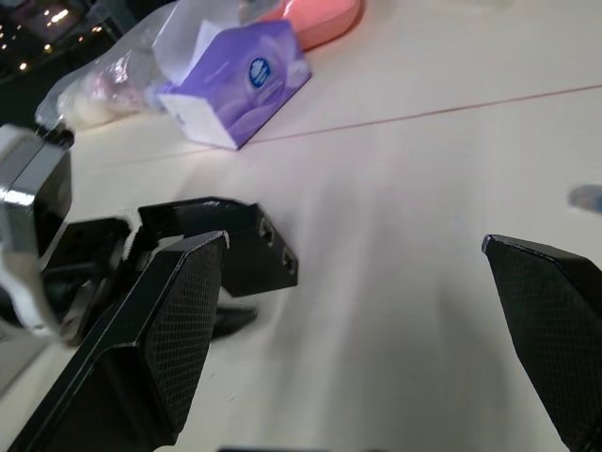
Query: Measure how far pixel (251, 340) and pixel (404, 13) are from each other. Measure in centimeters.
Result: ~35.7 centimeters.
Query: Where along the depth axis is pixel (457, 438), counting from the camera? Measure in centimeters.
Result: ~13.0 centimeters.
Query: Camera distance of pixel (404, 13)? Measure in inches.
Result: ~14.7 inches.
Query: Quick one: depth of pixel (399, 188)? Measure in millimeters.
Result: ~220 millimeters.
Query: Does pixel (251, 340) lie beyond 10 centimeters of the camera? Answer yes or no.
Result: Yes.
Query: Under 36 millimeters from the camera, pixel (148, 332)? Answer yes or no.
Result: No.
